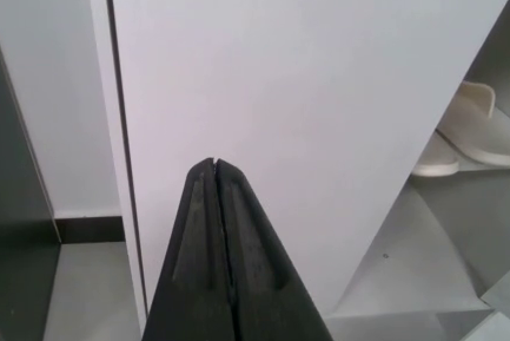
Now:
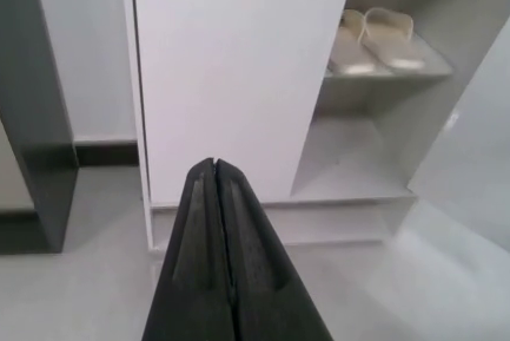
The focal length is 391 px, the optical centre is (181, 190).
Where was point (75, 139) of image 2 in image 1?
[56, 215]
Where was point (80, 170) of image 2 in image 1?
[63, 248]
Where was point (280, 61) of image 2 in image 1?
[340, 182]
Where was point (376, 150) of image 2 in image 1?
[432, 238]
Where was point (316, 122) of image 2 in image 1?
hidden
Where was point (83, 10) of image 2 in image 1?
[58, 70]
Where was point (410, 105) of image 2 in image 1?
[484, 192]
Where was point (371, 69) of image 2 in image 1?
[456, 169]
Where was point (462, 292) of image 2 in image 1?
out of view
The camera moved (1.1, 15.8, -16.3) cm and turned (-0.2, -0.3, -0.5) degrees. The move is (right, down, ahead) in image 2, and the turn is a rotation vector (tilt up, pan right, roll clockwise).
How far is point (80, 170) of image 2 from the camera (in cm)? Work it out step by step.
Same point in image 1: (63, 248)
Lens distortion: small
Without the rotation = (63, 248) rotated by (0.2, 0.3, 0.5) degrees = (65, 245)
Shift in y = 245 − 170 = 75 px
Pixels from centre = 245 − 190 = 55 px
Depth = (focal length × move down − pixels from centre × move ahead) / shift = (391 × 15.8 − 55 × (-16.3)) / 75 = (6177.8 − (-896.5)) / 75 = 7074.3 / 75 = 94.3 cm
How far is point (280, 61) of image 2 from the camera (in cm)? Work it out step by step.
Same point in image 1: (340, 182)
Lens distortion: small
Without the rotation = (340, 182) rotated by (0.2, 0.3, 0.5) degrees = (342, 182)
Shift in y = 182 − 61 = 121 px
Pixels from centre = 182 − 190 = -8 px
Depth = (focal length × move down − pixels from centre × move ahead) / shift = (391 × 15.8 − (-8) × (-16.3)) / 121 = (6177.8 − 130.4) / 121 = 6047.4 / 121 = 50.0 cm
